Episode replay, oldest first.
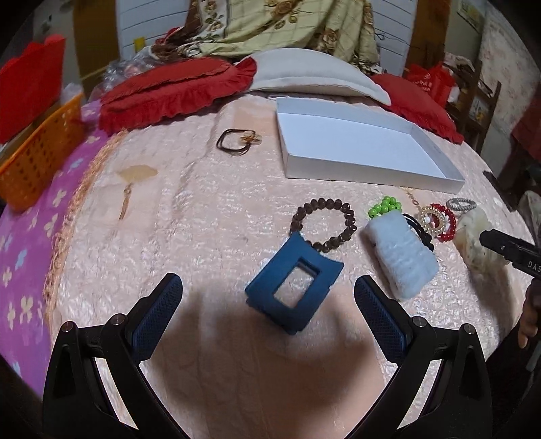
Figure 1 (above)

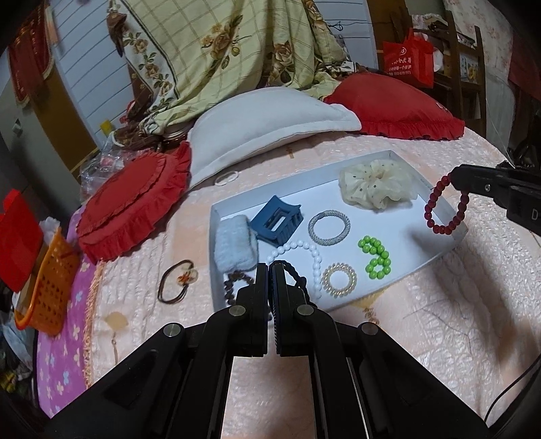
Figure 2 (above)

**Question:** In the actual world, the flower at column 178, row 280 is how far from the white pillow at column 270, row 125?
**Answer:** Approximately 33.4 cm.

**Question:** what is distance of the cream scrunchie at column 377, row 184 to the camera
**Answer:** 25.2 cm from the camera.

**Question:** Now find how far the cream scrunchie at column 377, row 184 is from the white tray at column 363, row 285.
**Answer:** It comes to 13.4 cm.

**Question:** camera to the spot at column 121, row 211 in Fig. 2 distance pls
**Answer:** Around 34.3 cm.

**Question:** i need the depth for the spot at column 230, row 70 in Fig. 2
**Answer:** Its depth is about 68.0 cm.

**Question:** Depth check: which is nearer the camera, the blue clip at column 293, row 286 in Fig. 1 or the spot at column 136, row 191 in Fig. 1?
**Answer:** The blue clip at column 293, row 286 in Fig. 1, by the look of it.

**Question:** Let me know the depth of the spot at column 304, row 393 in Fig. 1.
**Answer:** 10.8 cm from the camera.

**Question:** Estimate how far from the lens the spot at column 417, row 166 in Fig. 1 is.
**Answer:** Close to 29.4 cm.

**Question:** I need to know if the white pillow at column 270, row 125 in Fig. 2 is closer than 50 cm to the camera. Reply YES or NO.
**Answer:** YES

